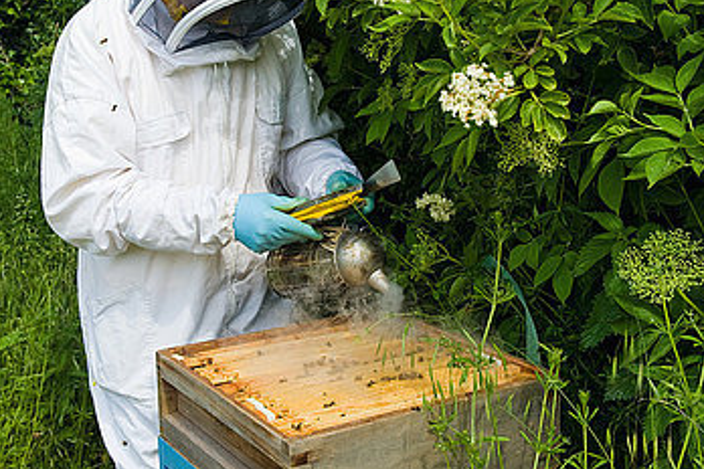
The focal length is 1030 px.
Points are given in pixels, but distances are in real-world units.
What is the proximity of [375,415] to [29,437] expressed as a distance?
2075 millimetres

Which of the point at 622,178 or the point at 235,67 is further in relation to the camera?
the point at 235,67

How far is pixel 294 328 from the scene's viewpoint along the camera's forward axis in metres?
2.50

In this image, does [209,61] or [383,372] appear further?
[209,61]

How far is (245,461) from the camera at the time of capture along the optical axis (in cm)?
215

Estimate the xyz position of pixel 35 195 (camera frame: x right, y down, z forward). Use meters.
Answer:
(-1.60, -0.20, 5.13)

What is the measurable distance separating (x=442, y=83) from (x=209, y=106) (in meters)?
1.14

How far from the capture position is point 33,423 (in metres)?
3.67

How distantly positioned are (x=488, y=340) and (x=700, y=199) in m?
0.61

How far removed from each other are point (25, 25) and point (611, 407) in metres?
5.51

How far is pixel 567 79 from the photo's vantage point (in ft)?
7.57

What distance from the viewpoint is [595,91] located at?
2167 mm

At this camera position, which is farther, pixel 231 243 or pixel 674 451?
pixel 231 243

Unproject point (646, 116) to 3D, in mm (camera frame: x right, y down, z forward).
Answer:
(532, -215, 1871)

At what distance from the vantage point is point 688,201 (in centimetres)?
204

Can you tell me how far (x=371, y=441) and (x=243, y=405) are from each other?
267mm

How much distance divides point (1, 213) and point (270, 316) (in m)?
2.67

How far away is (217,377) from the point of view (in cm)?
220

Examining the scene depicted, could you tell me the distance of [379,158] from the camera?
3.18 meters

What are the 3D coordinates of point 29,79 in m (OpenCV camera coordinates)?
(-2.04, -0.98, 6.39)

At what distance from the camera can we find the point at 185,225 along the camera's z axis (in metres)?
2.69
